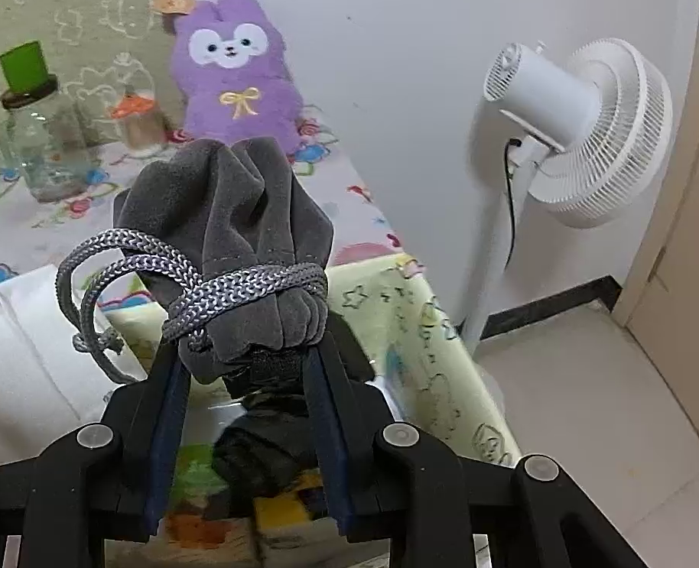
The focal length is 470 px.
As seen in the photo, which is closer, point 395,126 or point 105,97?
point 105,97

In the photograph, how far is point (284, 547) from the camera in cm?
18.9

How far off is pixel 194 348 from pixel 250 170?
4.3cm

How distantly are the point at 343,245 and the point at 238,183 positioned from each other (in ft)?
1.021

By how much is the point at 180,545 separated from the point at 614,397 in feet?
4.030

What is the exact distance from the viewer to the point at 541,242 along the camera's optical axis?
1.074m

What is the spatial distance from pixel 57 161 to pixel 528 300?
1140 mm

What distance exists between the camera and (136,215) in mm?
96

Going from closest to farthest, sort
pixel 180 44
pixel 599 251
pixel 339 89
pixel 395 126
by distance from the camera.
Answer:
pixel 180 44, pixel 339 89, pixel 395 126, pixel 599 251

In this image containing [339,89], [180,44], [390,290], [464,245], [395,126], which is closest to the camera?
[390,290]

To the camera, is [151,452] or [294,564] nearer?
[151,452]

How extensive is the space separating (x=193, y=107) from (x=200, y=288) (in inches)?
18.05

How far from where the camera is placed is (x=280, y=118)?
0.497 m

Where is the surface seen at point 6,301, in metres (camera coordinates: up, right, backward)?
(-0.009, -0.113, -0.127)

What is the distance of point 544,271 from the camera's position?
3.790 ft

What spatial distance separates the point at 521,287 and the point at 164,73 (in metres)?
0.974

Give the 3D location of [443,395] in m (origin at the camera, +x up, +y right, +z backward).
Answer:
(-0.052, 0.045, -0.214)

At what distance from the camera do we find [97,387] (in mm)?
132

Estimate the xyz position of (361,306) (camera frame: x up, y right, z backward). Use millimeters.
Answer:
(-12, 7, -256)

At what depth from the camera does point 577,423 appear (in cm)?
106.8

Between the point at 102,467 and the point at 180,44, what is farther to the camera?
the point at 180,44

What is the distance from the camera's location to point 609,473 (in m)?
0.959

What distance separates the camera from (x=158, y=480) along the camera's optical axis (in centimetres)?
7.3
